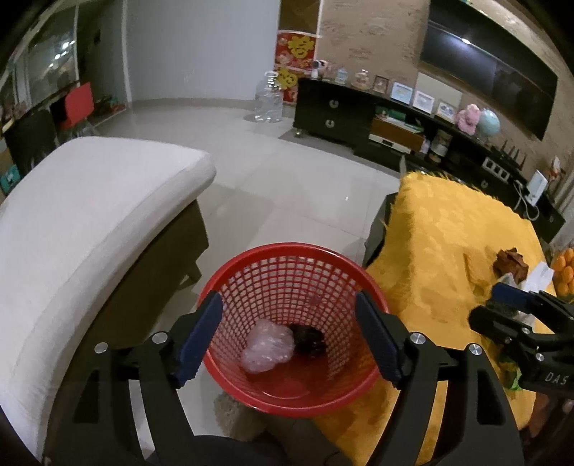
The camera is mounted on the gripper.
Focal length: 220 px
Question: I'm trying to figure out if point (259, 74) or point (476, 234) is closer to the camera. Which?
Answer: Point (476, 234).

Question: What's the distance from my viewpoint to point (293, 345)?
Answer: 319 millimeters.

Question: What's the camera depth reading for point (282, 348)?
Answer: 298 millimeters.

Question: Point (339, 360) vs point (278, 160), which is nearer the lens?
Answer: Point (339, 360).

Question: Please tell me the depth of point (183, 148) as seen from the camera.
Answer: 403 millimeters.

Question: What's the as-the-crow-flies distance from point (259, 74) to point (278, 160)?
Answer: 1106 millimeters.

